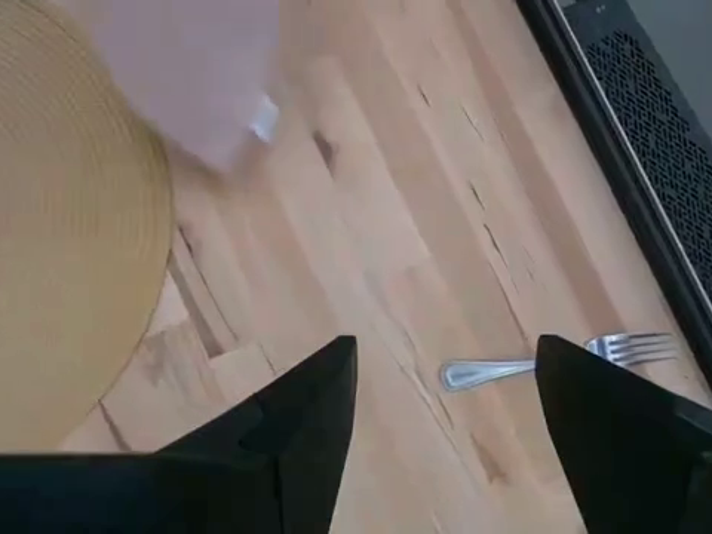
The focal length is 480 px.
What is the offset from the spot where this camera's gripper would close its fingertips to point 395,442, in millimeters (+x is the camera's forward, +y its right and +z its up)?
(235, 8, -107)

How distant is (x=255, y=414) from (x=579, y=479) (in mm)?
58

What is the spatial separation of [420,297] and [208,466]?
0.33m

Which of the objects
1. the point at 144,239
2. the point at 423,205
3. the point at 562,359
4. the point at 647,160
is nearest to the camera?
the point at 562,359

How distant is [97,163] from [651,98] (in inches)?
29.62

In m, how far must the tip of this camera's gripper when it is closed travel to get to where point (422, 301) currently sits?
0.26

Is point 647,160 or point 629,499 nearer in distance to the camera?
point 629,499

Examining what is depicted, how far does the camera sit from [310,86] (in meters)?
0.38

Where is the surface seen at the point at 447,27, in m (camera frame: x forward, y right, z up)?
(0.410, 0.079, 0.207)

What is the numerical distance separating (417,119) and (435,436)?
248 millimetres

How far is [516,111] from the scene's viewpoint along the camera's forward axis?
407 millimetres

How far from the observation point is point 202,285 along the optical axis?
13.42 inches

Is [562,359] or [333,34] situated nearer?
[562,359]

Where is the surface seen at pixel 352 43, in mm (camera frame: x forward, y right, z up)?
(392, -2, 181)

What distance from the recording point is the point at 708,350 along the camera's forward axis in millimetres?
382

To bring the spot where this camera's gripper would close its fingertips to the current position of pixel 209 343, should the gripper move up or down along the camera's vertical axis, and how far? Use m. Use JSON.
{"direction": "down", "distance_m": 0.033}

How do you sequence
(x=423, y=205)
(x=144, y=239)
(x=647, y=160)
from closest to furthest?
1. (x=144, y=239)
2. (x=423, y=205)
3. (x=647, y=160)

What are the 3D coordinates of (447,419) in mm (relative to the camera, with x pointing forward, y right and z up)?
(351, 68, -113)

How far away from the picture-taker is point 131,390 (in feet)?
1.06

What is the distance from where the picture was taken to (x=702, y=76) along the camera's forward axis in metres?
1.48

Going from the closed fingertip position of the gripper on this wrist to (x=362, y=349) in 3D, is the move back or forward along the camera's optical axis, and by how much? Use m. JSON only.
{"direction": "forward", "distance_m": 0.243}

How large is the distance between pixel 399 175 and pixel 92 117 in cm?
22.0

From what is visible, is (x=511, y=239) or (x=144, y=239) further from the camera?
(x=511, y=239)

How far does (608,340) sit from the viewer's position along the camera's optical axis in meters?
0.38

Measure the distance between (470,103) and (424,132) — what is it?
0.05 metres

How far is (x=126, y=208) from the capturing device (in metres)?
0.34

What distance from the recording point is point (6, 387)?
0.31 meters
